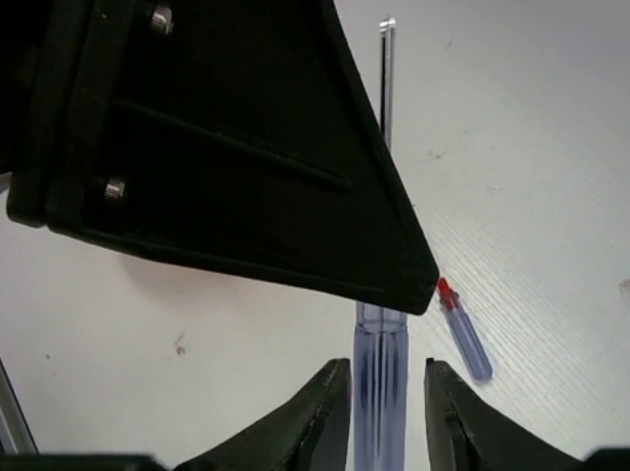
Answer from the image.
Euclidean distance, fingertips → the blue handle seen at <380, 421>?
1.5 cm.
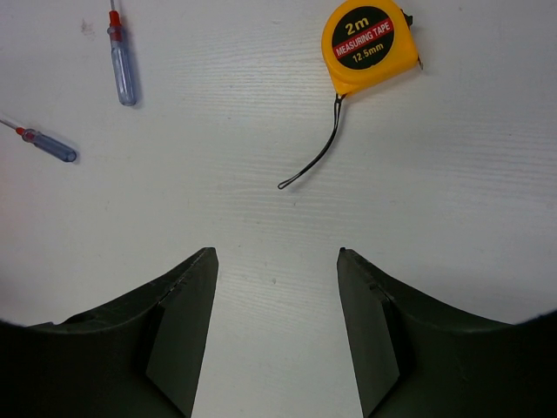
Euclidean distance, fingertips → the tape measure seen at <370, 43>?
15.8 cm.
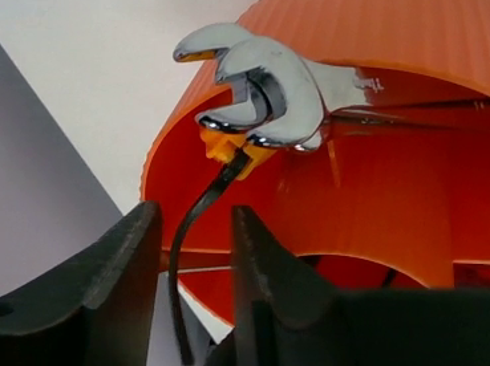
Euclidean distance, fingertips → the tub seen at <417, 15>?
8.4 cm.
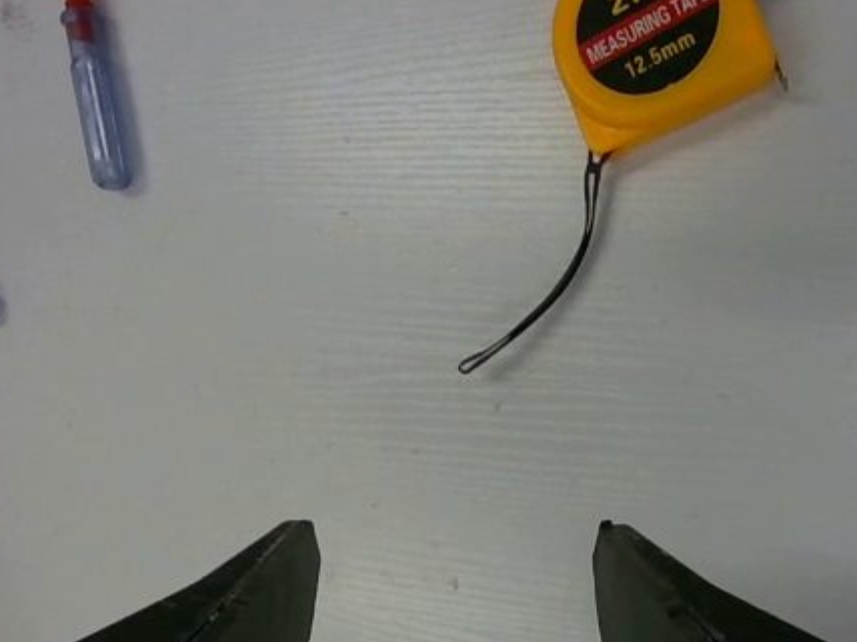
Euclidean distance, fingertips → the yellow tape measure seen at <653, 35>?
16.0 cm.
